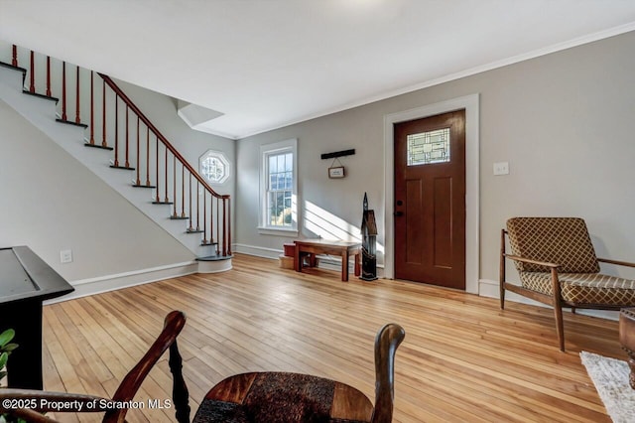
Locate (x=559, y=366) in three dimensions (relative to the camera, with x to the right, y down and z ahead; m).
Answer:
(1.49, 0.96, 1.67)

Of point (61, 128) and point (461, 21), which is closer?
point (461, 21)

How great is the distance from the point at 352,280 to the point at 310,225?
133cm

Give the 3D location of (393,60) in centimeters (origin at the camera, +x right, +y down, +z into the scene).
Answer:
(79, -157, 282)

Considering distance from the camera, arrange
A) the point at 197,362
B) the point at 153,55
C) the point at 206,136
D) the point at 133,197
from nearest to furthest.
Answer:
the point at 197,362 < the point at 153,55 < the point at 133,197 < the point at 206,136

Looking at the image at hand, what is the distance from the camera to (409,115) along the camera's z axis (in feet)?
11.5

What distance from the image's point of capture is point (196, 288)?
333cm

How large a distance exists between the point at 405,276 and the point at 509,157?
183 centimetres

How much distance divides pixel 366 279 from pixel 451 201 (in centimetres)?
146

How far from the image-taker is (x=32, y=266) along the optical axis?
4.65ft

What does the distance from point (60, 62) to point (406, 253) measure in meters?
5.40

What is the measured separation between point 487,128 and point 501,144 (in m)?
0.23

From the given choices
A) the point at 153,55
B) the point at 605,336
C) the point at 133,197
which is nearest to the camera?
the point at 605,336

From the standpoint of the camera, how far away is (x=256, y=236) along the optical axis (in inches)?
219

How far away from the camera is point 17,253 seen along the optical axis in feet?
5.84

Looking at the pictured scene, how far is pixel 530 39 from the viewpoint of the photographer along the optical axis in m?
2.49

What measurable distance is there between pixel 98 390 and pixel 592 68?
4431 mm

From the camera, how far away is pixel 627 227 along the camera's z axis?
7.59 feet

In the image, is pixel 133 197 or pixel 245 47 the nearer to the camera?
pixel 245 47

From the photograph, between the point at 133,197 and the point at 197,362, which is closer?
the point at 197,362

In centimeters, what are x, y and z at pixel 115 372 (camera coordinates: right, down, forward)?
(-122, 98, 164)

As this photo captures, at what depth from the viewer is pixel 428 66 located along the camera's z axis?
295 centimetres

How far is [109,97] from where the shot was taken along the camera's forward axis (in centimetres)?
414
